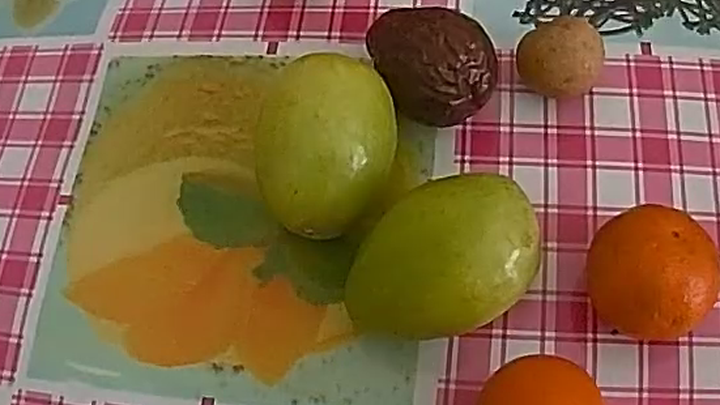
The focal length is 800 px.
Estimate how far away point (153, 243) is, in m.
0.24
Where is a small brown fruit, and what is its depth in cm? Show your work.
Position in the image: (565, 51)
Endpoints: (561, 17), (561, 97)
Size in pixels = 97 − 17 = 80 px
Physical size ≈ 2.3 cm
Depth = focal length × physical size / size in pixels = 800 × 2.3 / 80 = 23.0 cm
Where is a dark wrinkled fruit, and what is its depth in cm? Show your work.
Position in the image: (434, 56)
Endpoints: (410, 9), (467, 118)
Size in pixels = √((467 − 410)² + (118 − 9)²) = 123 px
Physical size ≈ 3.6 cm
Depth = focal length × physical size / size in pixels = 800 × 3.6 / 123 = 23.4 cm
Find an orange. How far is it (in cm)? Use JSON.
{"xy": [651, 269], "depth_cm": 18.2}
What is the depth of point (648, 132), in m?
0.23
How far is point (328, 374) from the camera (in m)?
0.21
